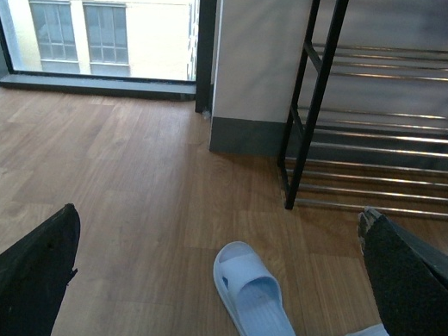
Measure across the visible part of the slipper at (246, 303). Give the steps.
Physical span ≈ 9.8 cm
Opposite edges: (228, 312), (279, 287)
Span in pixels = √((279 − 228)² + (312 − 287)²) = 57 px
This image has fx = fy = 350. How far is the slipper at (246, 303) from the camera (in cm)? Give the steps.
Distance = focal length × physical span / span in pixels = 350 × 9.8 / 57 = 60.2 cm
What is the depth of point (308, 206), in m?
0.806
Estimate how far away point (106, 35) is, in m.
1.476
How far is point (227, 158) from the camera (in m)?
0.971
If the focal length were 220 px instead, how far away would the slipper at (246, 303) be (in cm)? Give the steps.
Distance = focal length × physical span / span in pixels = 220 × 9.8 / 57 = 37.8 cm
